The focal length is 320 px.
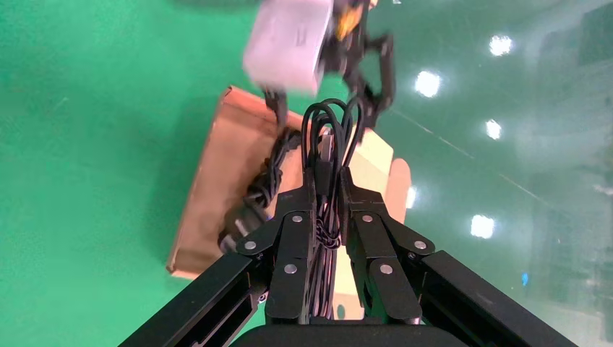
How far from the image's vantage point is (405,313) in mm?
74

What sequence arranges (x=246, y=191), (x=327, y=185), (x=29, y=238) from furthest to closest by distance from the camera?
(x=246, y=191) > (x=29, y=238) > (x=327, y=185)

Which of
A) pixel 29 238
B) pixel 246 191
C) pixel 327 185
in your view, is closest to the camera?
pixel 327 185

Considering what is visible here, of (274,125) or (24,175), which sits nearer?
(24,175)

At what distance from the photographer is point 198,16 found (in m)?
0.414

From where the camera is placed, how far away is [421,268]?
0.310ft

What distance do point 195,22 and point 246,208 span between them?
0.828 feet

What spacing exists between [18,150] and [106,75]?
0.115 meters

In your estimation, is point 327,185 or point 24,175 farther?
point 24,175

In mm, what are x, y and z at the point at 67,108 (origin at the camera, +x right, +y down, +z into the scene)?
(-257, -73, 332)

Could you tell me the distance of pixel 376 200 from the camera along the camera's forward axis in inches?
5.12

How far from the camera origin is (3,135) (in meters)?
0.304

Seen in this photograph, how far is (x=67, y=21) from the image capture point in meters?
0.338

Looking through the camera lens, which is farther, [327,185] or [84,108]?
[84,108]

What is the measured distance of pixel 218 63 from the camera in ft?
1.390

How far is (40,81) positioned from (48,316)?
0.240 metres

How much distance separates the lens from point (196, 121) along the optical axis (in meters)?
0.403

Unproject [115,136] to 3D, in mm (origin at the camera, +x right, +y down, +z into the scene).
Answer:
(-219, -45, 354)

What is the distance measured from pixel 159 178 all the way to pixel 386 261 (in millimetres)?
349

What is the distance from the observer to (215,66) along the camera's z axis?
0.421 meters

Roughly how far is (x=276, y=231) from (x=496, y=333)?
69 mm

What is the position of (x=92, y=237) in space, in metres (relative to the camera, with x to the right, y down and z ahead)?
(-0.233, 0.065, 0.337)

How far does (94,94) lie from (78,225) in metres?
0.145
